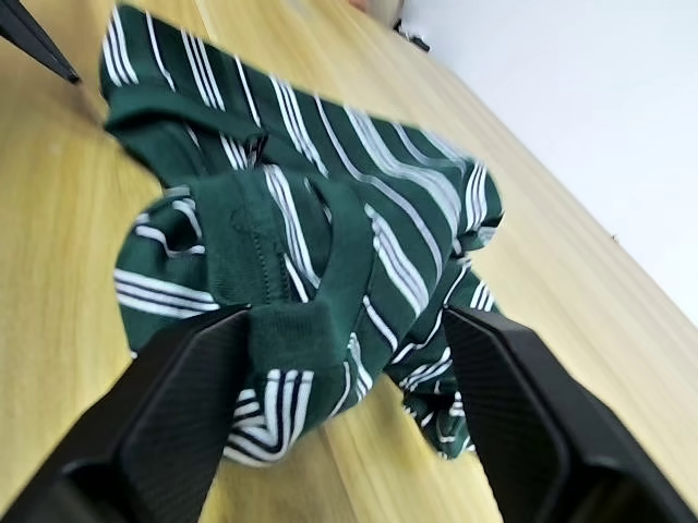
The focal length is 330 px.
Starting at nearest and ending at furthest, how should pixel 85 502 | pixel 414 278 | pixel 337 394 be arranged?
1. pixel 85 502
2. pixel 337 394
3. pixel 414 278

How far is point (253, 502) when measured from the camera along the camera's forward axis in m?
0.099

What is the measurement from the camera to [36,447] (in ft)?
0.267

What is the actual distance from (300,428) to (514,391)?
6.0 cm

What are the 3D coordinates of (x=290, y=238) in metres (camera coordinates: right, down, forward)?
(-0.020, -0.015, 0.114)

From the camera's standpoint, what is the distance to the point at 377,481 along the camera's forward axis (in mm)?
126

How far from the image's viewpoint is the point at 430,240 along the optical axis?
0.138m

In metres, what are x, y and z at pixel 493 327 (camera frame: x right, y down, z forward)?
(0.032, 0.010, 0.074)

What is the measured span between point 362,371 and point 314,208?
0.204 ft

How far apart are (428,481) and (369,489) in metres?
0.029

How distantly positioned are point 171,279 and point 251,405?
4.6cm

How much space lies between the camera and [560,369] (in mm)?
62

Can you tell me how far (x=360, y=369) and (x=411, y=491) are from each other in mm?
57

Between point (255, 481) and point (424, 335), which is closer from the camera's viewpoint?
point (255, 481)

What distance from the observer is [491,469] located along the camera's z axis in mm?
73

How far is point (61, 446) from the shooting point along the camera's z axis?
49mm

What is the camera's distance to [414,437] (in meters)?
0.146

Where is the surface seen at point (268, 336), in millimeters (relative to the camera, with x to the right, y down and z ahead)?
(-23, 16, 95)

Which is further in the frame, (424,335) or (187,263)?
(424,335)

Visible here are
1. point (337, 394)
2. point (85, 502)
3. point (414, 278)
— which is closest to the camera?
point (85, 502)

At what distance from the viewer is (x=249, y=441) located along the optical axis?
92mm

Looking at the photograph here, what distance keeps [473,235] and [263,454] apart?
0.136 meters

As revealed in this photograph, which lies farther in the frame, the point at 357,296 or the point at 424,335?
the point at 424,335
